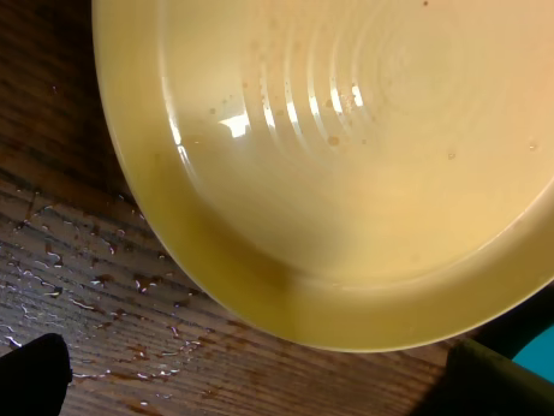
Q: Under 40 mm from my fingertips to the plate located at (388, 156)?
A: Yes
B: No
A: B
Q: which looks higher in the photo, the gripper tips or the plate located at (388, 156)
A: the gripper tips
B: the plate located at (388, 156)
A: B
